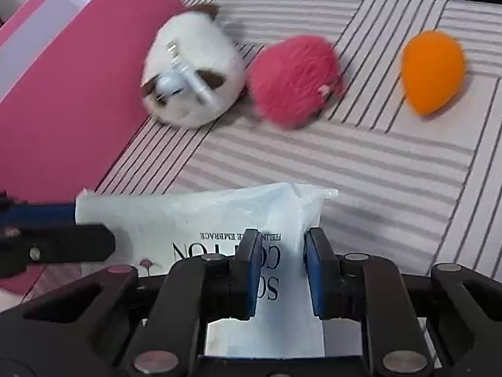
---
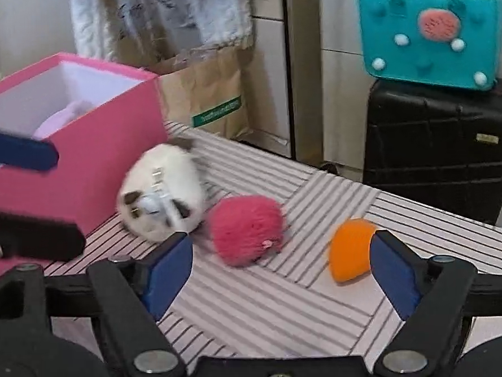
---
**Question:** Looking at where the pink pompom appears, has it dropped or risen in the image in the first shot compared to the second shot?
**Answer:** Risen

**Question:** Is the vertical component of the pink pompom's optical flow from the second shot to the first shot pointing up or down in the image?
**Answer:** Up

